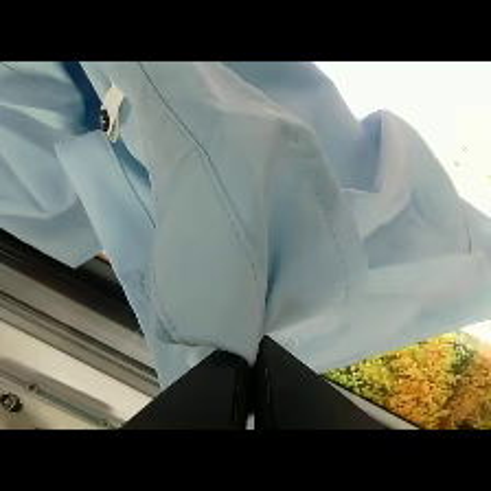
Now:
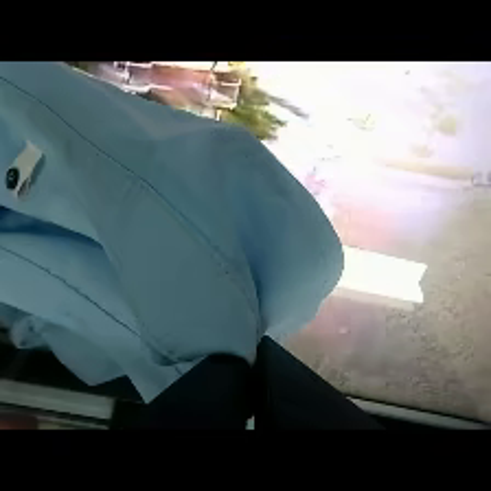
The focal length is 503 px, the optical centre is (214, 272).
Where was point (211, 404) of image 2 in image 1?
on the gripper
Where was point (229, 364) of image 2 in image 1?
on the gripper
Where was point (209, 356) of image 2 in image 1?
on the gripper
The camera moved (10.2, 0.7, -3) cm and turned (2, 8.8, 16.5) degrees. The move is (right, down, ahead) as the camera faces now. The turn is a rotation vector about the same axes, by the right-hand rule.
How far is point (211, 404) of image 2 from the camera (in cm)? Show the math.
Same point in image 1: it moves with the camera, so can't triangulate
Depth by eye ≈ 11.3 cm
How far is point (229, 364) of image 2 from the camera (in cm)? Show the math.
Same point in image 1: it moves with the camera, so can't triangulate
Depth by eye ≈ 13.8 cm
